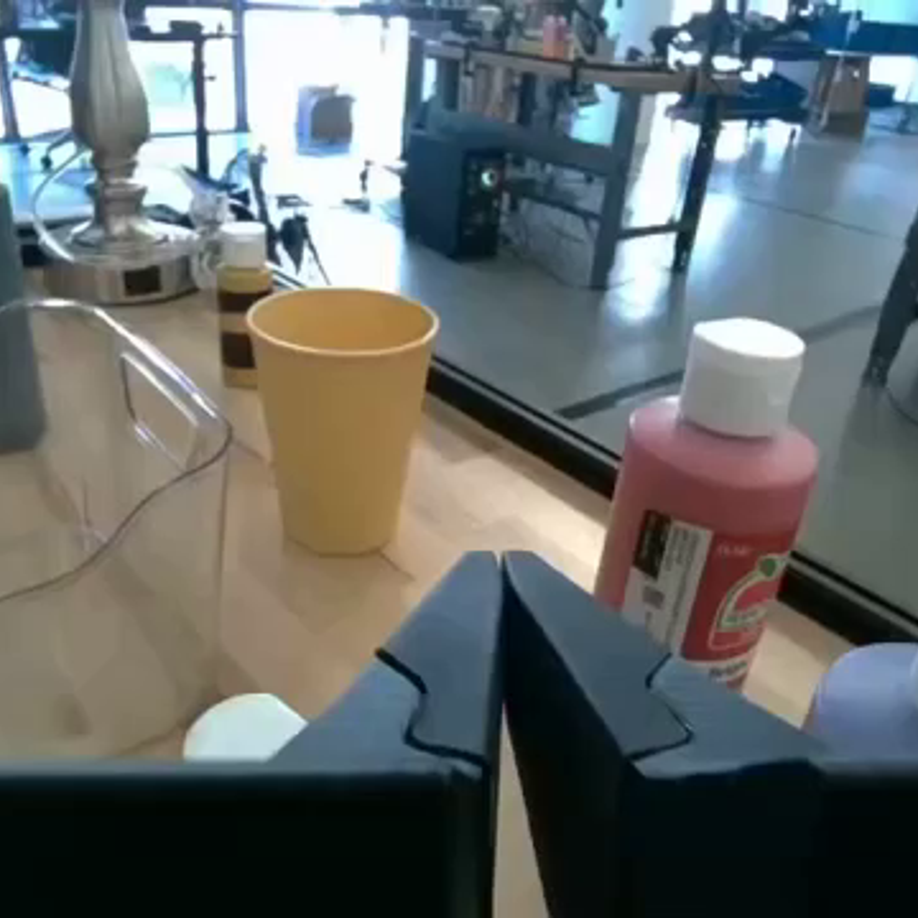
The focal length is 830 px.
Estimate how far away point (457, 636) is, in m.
0.079
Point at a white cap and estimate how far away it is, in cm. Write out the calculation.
Pixel: (743, 365)
Edges: (686, 365), (793, 387)
Apparent size = √((793 - 686)² + (387 - 365)²) = 109 px
Actual size ≈ 2.6 cm
Depth = focal length · actual size / apparent size = 830 · 2.6 / 109 = 19.8 cm
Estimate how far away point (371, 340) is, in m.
0.390
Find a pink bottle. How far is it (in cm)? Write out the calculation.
Pixel: (715, 480)
Edges: (624, 463), (798, 521)
Apparent size = √((798 - 624)² + (521 - 463)²) = 183 px
Actual size ≈ 4.6 cm
Depth = focal length · actual size / apparent size = 830 · 4.6 / 183 = 20.9 cm
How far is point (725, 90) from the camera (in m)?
3.498
